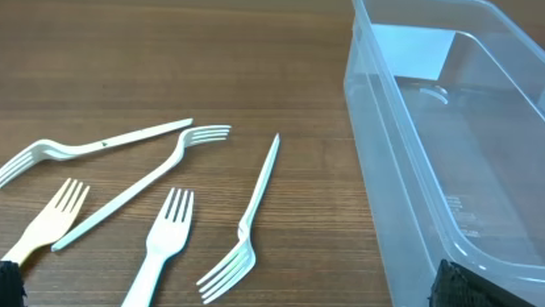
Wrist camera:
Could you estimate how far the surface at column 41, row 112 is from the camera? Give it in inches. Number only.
14.8

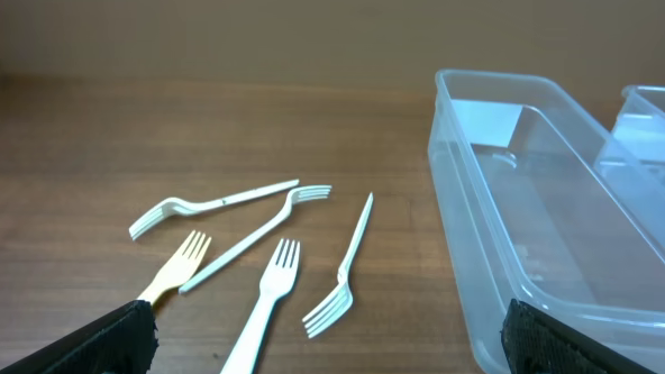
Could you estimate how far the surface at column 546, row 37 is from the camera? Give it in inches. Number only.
21.7

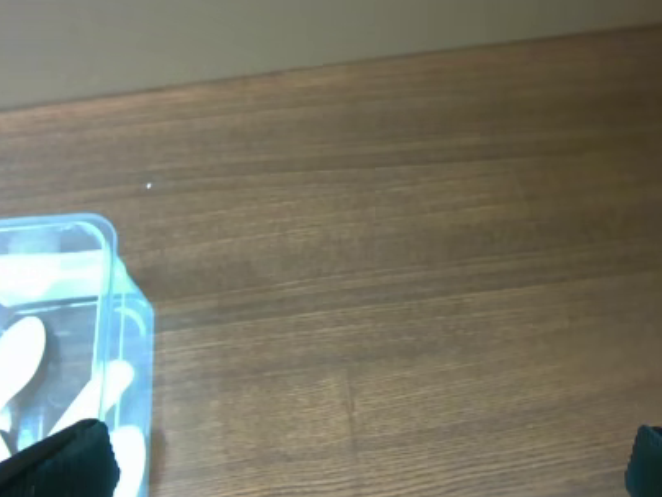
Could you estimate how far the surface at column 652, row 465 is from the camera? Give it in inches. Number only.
3.3

